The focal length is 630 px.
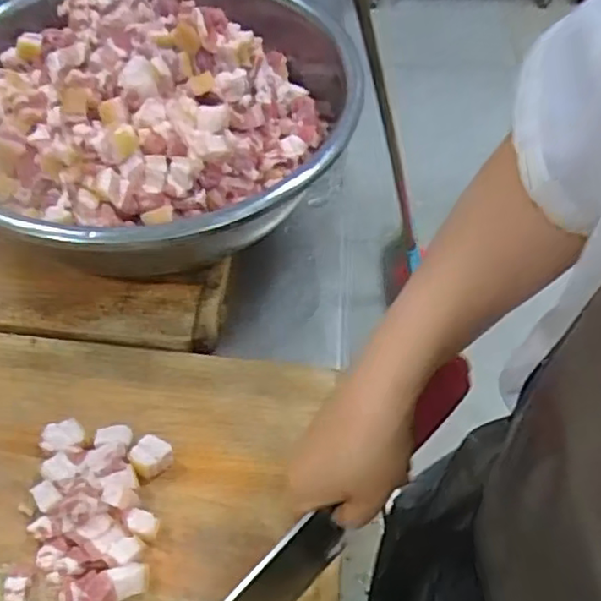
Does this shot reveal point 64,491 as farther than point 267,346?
No

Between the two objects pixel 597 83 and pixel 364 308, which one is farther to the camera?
pixel 364 308

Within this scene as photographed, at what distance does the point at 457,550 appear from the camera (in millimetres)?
393

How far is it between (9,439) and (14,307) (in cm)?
14.1

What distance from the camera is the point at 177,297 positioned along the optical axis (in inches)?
23.80

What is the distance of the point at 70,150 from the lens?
537mm

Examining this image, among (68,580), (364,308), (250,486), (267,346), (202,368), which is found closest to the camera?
(68,580)

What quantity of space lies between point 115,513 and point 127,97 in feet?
1.112

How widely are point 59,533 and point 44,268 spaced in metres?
0.280

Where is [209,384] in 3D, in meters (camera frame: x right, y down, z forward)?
(-0.083, 0.076, 0.553)

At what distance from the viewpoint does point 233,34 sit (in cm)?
61.4

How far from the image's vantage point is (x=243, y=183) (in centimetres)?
59.5

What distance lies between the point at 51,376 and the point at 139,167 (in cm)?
19.9

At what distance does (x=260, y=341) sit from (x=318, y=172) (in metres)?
0.167

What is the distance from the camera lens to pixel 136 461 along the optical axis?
0.487 meters

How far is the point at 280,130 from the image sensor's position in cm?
63.5

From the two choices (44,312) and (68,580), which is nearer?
(68,580)

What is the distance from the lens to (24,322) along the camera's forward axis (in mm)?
581

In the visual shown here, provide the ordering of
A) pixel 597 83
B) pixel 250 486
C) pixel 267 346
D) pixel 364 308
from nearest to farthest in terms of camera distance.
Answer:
pixel 597 83 < pixel 250 486 < pixel 267 346 < pixel 364 308

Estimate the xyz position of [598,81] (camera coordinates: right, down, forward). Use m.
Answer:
(0.125, -0.091, 0.300)

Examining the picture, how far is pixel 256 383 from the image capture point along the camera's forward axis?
1.821 ft

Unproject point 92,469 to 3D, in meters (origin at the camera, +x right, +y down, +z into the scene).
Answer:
(-0.163, 0.132, 0.470)

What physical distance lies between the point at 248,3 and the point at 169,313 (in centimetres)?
38.5
